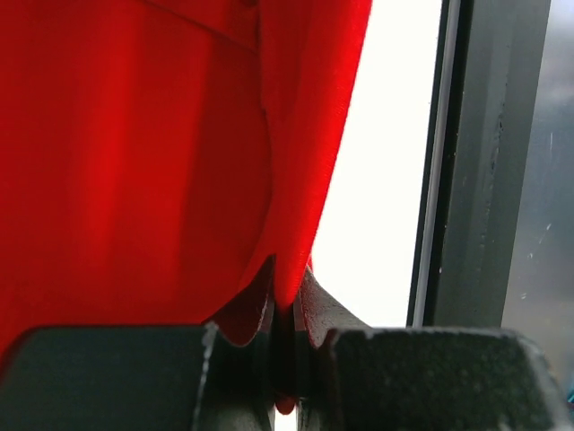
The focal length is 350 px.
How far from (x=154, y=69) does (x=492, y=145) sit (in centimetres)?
29.1

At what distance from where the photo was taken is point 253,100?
0.156 meters

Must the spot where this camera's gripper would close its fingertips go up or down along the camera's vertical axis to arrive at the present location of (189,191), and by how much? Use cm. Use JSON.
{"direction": "up", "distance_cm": 3.1}

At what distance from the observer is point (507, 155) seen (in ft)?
1.066

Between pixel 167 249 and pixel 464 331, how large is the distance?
14.0cm

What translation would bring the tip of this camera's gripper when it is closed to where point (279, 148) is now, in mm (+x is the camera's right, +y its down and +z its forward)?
(-2, -50, 5)

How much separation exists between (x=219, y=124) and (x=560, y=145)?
434mm

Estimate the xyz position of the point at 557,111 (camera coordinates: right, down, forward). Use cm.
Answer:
(30.4, -12.6, 38.4)

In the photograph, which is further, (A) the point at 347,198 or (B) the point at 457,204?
(B) the point at 457,204

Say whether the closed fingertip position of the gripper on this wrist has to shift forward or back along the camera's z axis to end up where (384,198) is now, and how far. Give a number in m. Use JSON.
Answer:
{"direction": "forward", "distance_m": 0.085}

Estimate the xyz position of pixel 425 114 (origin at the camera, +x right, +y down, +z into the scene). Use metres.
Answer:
(0.099, -0.078, 0.249)

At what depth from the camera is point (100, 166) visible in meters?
0.133

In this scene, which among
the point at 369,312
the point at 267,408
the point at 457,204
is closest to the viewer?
the point at 267,408

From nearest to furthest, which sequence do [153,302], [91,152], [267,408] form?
1. [267,408]
2. [91,152]
3. [153,302]

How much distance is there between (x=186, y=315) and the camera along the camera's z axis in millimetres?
161

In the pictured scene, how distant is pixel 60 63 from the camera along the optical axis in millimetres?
118

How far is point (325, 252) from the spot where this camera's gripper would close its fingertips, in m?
0.063

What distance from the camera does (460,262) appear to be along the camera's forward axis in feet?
0.999

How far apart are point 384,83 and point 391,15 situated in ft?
0.135

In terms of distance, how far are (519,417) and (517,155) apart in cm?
38.5

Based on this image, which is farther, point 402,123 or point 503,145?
point 503,145

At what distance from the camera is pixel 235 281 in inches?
6.62

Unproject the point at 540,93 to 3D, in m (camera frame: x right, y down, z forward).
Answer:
(0.259, -0.133, 0.349)

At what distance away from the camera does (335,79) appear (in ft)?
0.322

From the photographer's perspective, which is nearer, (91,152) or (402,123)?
(91,152)

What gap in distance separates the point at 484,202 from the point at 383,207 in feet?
0.460

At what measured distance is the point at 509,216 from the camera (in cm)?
34.7
